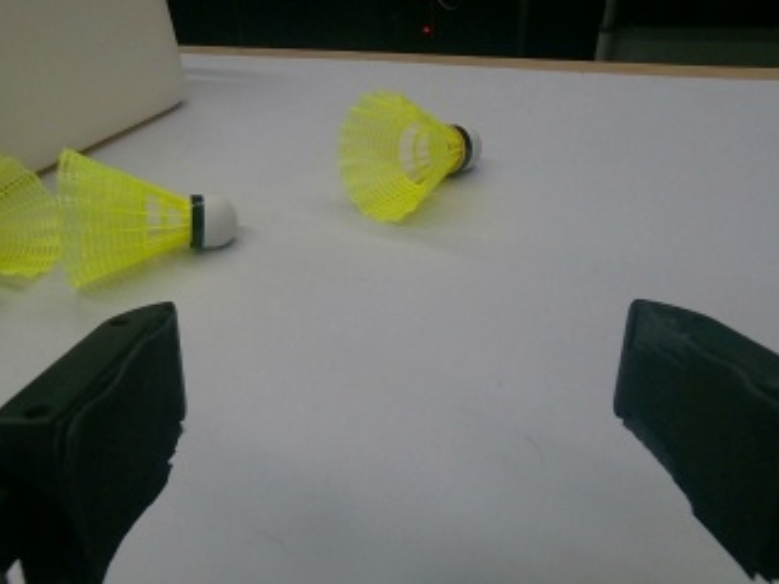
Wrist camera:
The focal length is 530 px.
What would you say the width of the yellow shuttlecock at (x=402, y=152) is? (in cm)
5.7
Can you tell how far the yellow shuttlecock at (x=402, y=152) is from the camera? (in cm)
30.0
